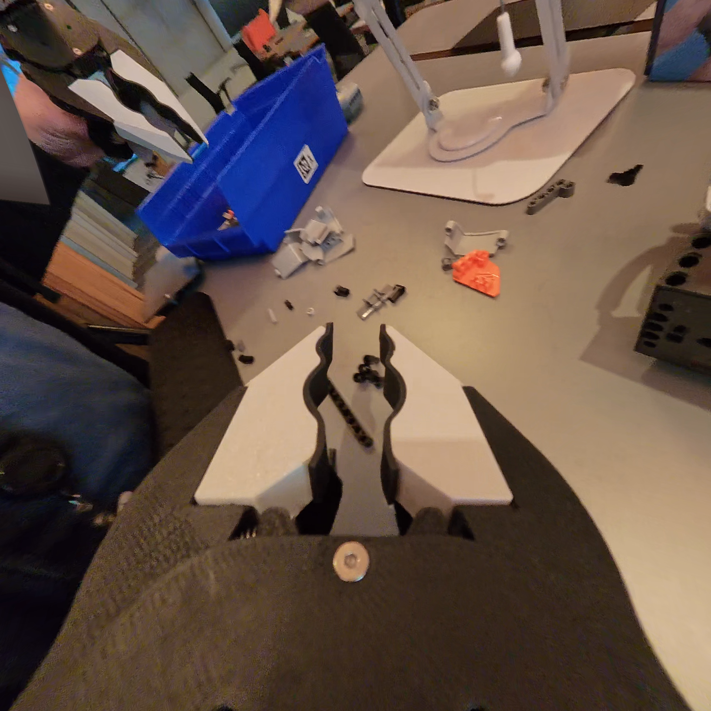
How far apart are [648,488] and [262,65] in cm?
495.7

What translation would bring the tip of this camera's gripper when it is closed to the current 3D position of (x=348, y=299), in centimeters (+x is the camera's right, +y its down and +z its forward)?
(-0.7, -3.9, 13.1)

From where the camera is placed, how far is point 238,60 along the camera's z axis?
4832mm

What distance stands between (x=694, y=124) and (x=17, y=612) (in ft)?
1.627

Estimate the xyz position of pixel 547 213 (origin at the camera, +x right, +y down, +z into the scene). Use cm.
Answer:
(14.6, -10.8, 22.6)

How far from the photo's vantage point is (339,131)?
0.459 metres

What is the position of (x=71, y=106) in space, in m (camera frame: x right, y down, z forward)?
(-0.253, -0.222, 0.266)

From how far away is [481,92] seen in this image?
346mm

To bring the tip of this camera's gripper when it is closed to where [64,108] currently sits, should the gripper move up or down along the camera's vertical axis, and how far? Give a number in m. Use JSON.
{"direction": "up", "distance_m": 0.208}

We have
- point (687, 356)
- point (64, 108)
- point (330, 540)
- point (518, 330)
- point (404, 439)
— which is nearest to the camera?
point (330, 540)

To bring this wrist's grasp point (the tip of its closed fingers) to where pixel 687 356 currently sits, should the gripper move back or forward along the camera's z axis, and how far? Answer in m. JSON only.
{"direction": "back", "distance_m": 0.028}

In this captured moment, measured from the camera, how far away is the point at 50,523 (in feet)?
0.605

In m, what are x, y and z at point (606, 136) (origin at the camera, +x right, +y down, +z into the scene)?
(0.198, -0.173, 0.236)

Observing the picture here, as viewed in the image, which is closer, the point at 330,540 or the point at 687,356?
the point at 330,540

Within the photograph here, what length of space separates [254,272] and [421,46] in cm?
50.9

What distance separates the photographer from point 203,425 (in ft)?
0.260

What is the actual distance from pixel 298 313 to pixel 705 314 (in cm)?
27.5

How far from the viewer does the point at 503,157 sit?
275 mm

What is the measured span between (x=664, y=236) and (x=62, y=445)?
0.419 metres

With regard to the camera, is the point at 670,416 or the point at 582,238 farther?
the point at 582,238

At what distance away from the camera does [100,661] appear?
0.129 feet

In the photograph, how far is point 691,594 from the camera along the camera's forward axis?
111mm

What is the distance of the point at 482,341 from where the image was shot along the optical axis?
0.655 feet

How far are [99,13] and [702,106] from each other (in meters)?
7.039

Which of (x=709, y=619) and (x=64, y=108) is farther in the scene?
(x=64, y=108)

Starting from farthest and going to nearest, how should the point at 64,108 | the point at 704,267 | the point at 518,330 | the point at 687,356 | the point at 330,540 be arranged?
the point at 64,108 > the point at 518,330 > the point at 687,356 > the point at 704,267 > the point at 330,540

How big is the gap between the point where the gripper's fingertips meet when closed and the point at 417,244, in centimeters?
16.3
